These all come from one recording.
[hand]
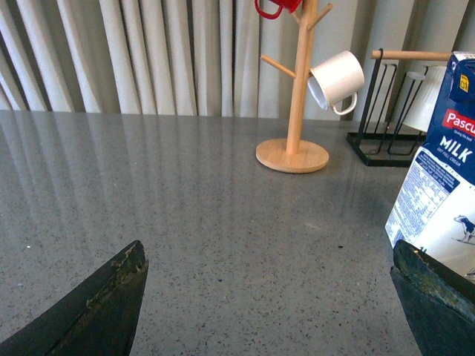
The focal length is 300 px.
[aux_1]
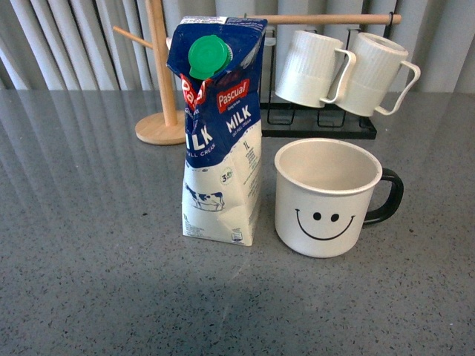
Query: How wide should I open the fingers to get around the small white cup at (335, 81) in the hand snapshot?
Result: roughly 8.4 centimeters
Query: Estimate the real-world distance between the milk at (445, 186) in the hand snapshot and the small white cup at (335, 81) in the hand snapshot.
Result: roughly 23.9 centimeters
